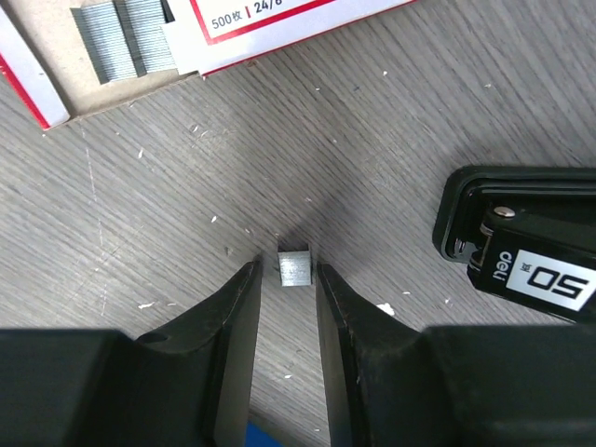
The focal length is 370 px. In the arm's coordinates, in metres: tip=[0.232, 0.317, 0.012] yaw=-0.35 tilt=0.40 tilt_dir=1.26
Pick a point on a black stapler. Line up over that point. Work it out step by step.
Black stapler: pixel (522, 251)
Going straight down, the gripper lands at: (287, 271)
Offset right in the image ≈ 0.067 m
Offset up in the image ≈ 0.031 m
Image right, in the arm's axes = (cos(yaw), sin(yaw)) = (cos(-0.35), sin(-0.35)) = (0.939, -0.343)
Image up, in the arm's axes = (-sin(yaw), cos(yaw)) = (0.343, 0.939)
Move = offset right × image right + offset up × image up = 0.067 × (0.939, -0.343) + 0.031 × (0.343, 0.939) = (0.074, 0.006) m
Goal = tip + move = (0.232, 0.317) + (0.074, 0.006) = (0.306, 0.323) m
Distance to move = √(0.074² + 0.006²) = 0.074 m
Lined up already (within 0.02 m)? 0.074 ≥ 0.02, so no
